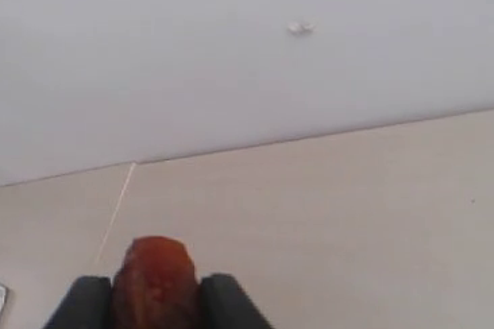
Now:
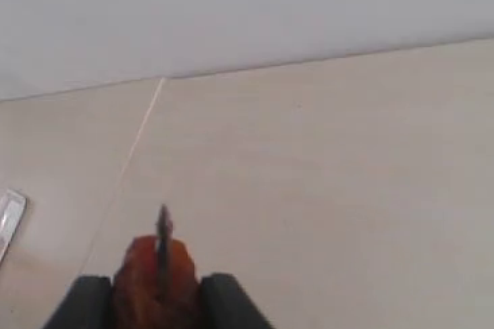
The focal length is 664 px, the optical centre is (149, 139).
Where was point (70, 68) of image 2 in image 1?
[45, 157]
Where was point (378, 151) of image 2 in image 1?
[330, 230]
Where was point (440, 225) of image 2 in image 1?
[388, 301]
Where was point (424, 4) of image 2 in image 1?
[355, 93]
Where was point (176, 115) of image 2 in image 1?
[147, 200]
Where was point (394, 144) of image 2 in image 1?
[343, 223]
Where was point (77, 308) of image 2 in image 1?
on the gripper
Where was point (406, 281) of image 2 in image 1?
out of view
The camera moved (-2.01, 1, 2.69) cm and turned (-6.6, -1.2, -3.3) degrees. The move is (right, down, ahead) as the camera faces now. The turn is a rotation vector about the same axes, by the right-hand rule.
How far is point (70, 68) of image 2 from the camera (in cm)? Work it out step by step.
Same point in image 1: (45, 157)
Lens distortion: small
With the camera's turn undone = (45, 157) rotated by (6.6, 1.2, 3.3) degrees = (60, 75)
Parallax in x = 60 - 70 = -10 px
Pixels from centre = 60 - 149 = -89 px
Depth = (focal length * move right - pixels from centre * move ahead) / parallax = (664 * (-2.01) - (-89) * 2.69) / (-10) = (-1334.64 - (-239.41)) / (-10) = -1095.23 / (-10) = 109.5 cm
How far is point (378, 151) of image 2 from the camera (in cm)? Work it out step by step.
Same point in image 1: (330, 230)
Lens distortion: small
With the camera's turn undone = (330, 230) rotated by (6.6, 1.2, 3.3) degrees = (340, 164)
Parallax in x = 340 - 378 = -38 px
Pixels from centre = 340 - 149 = 191 px
Depth = (focal length * move right - pixels from centre * move ahead) / parallax = (664 * (-2.01) - 191 * 2.69) / (-38) = (-1334.64 - 513.79) / (-38) = -1848.43 / (-38) = 48.6 cm
